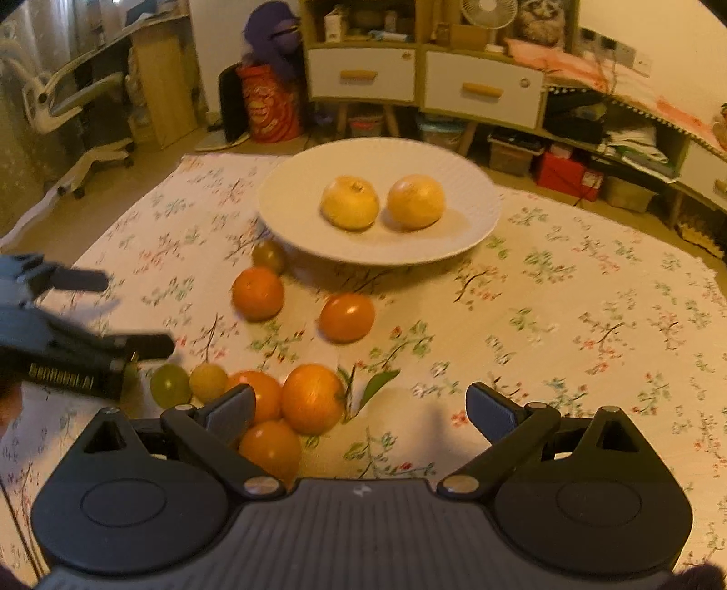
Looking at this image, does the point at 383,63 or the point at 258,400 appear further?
the point at 383,63

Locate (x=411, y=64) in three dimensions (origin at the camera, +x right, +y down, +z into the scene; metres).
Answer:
(0.154, -0.741, 0.821)

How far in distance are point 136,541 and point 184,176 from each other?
0.475 m

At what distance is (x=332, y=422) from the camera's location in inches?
6.81

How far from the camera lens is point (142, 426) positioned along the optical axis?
7.4 centimetres

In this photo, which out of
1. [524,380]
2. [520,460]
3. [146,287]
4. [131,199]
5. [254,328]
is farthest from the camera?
[131,199]

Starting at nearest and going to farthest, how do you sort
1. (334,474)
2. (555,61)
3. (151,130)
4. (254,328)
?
1. (334,474)
2. (254,328)
3. (555,61)
4. (151,130)

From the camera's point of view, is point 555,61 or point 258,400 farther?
point 555,61

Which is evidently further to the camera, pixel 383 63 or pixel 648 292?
pixel 383 63

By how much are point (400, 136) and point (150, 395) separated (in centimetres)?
118.4

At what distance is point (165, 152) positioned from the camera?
1365 millimetres

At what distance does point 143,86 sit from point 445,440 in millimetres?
1818

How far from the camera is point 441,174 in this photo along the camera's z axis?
1.037 ft

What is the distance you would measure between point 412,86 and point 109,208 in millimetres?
1237

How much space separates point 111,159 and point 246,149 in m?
0.866

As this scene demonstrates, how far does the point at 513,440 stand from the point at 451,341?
147 mm

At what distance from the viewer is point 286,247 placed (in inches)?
11.35

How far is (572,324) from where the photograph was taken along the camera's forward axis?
0.719ft

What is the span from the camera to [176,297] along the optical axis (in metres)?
0.256

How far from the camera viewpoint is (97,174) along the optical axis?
1.352 meters

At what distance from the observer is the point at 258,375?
18.4cm

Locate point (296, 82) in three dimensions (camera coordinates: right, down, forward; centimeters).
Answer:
(-25.0, -88.1, 108.6)

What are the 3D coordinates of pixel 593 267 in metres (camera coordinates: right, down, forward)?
(0.215, -0.038, 0.258)
